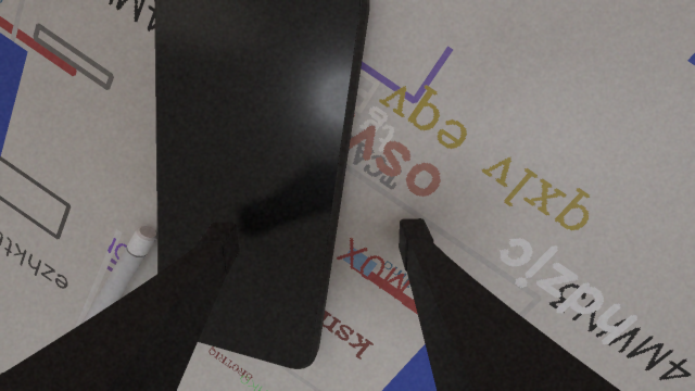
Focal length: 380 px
### Which sits further from the lens, the phone near (257, 156) or the pen near (124, 269)?
The pen

### Depth comparison between the point at (213, 135) and the point at (32, 172): which is farther?
The point at (32, 172)

### The phone near (257, 156) is how far from the pen near (124, 269)?
8.6 centimetres

### what is distance of the point at (214, 155) to the camera
14.6 centimetres

### Check whether the distance from the camera to the point at (261, 36) is below 8 centimetres.
No

### Tell me which of the point at (412, 65) and the point at (362, 347) sits nearer to the lens.
The point at (412, 65)

### From the camera, how far is the point at (355, 202)?
14.8 centimetres

### How far is the point at (355, 202) located from the point at (412, 65)?
5.4 centimetres

